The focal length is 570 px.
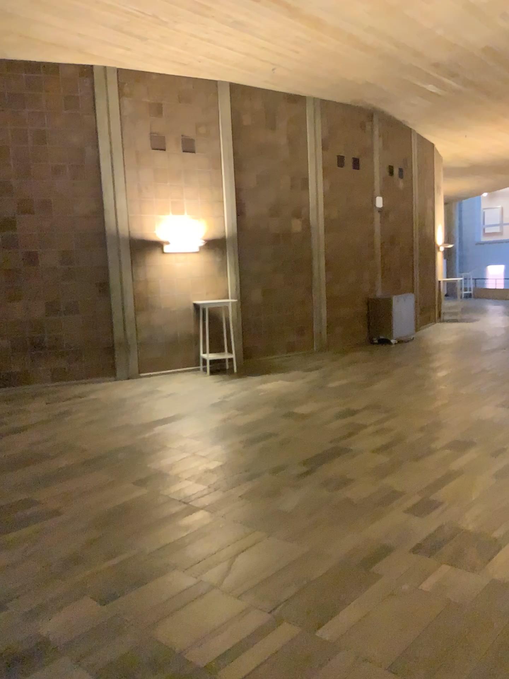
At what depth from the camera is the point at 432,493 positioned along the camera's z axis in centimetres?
387

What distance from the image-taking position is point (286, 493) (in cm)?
398

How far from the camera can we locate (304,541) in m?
3.28

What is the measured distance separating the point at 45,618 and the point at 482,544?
2307 mm

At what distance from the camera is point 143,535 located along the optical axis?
3.45m

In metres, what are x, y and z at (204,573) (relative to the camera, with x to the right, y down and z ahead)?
(-0.26, 1.27, 2.98)

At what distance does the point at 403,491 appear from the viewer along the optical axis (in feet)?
12.9

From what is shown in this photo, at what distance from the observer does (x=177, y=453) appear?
497 centimetres

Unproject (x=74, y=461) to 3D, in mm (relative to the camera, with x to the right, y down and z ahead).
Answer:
(-1550, 1120, 4902)

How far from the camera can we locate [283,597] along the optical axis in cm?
272

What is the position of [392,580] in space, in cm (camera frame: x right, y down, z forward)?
(69, 124, 283)

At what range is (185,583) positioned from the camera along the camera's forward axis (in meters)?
2.88

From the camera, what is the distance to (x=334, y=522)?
3500 mm

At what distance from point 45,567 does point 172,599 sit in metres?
0.83
